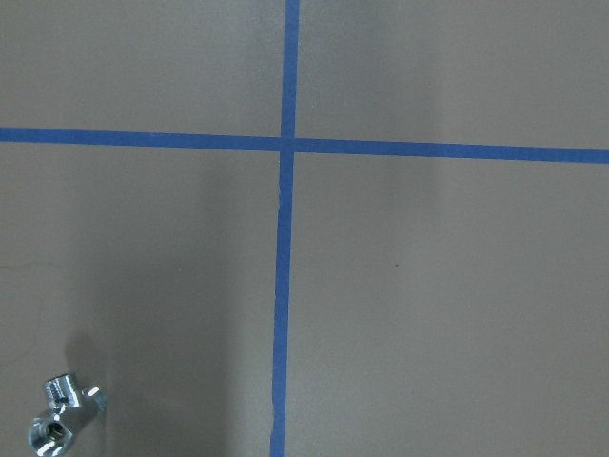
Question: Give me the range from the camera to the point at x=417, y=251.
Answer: 31.9 cm.

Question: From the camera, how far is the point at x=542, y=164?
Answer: 32.2 cm.

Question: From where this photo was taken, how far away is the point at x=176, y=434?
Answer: 31.1 cm.

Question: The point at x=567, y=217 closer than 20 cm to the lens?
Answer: No.

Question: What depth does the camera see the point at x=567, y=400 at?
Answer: 32.1 cm.

